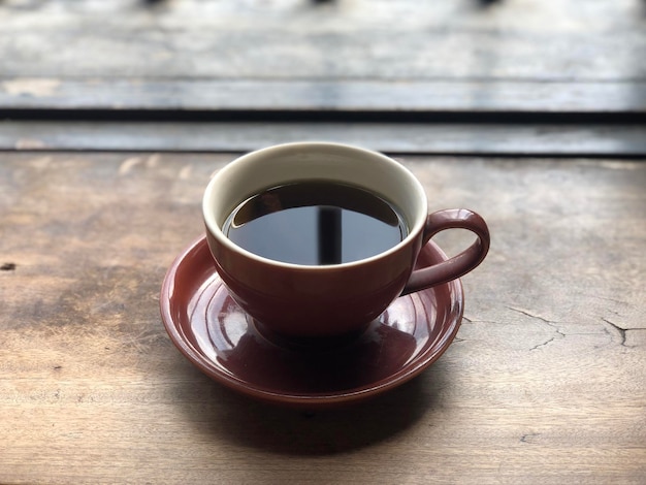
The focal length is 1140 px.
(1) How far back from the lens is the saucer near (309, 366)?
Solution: 49.1 cm
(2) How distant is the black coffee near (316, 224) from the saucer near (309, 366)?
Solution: 7.3 cm
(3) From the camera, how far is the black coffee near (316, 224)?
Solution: 53.0 cm
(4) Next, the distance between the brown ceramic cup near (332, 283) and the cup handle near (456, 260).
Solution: 6.7 cm
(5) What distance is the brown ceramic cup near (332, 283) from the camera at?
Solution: 45.9 cm
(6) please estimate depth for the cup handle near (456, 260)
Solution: 49.7 cm
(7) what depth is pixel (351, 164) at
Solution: 52.9 cm
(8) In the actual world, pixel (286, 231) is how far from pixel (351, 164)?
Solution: 4.3 cm
